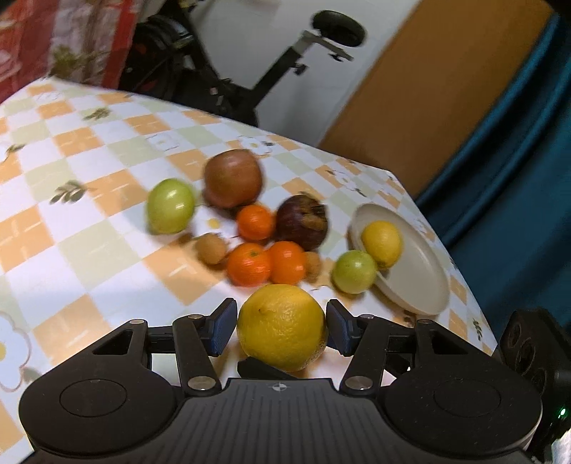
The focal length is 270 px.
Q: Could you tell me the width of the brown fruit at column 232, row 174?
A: roughly 0.055 m
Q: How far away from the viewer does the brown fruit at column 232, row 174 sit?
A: roughly 0.232 m
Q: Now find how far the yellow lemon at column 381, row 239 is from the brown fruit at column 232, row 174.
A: roughly 0.173 m
